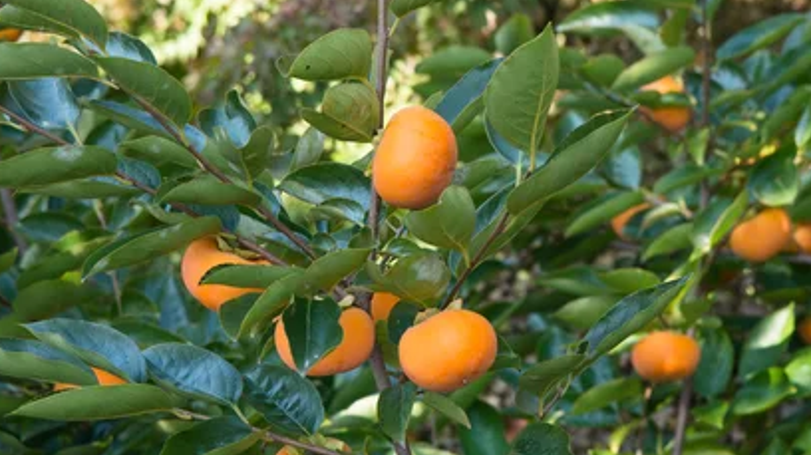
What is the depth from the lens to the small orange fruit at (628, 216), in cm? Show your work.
Opposite edges: (616, 234), (647, 202)
Actual span parallel to the image plane ≈ 4.9 cm
Apparent span = sqrt((647 - 616)^2 + (234 - 202)^2) = 45 px
Focal length ≈ 1500 px
Distance = focal length * actual span / apparent span = 1500 * 4.9 / 45 = 163.3 cm
